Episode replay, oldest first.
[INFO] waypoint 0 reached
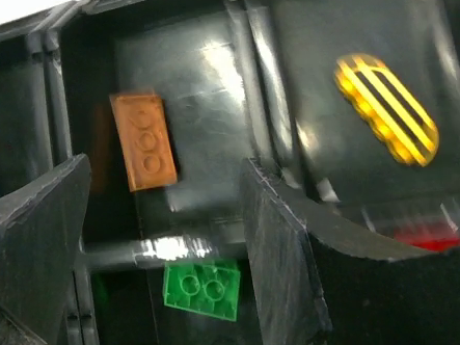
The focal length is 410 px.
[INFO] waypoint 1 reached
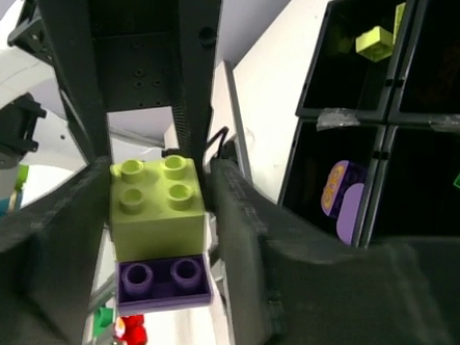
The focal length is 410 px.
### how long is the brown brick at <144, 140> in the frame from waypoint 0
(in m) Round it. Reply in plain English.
Roughly 0.06 metres.

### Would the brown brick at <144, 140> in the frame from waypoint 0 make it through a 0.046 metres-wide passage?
Yep

